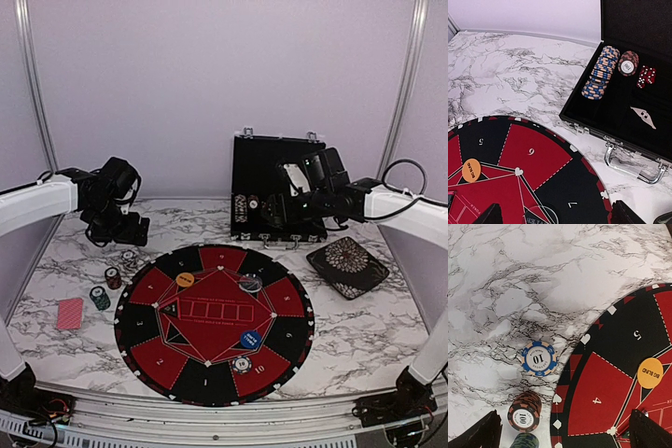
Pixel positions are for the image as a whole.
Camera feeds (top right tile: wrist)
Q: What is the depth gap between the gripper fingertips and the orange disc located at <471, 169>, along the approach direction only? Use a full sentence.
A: Depth-wise, along the approach, the orange disc located at <471, 169> lies in front of the fingers by 0.188 metres.
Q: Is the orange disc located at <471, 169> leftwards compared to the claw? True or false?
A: True
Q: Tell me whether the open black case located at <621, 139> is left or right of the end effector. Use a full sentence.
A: To grasp the open black case located at <621, 139>, the jaws have to slide right.
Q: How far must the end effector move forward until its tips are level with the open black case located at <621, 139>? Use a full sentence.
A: In the gripper's forward direction, the gap from the tips to the open black case located at <621, 139> measures 0.164 metres.
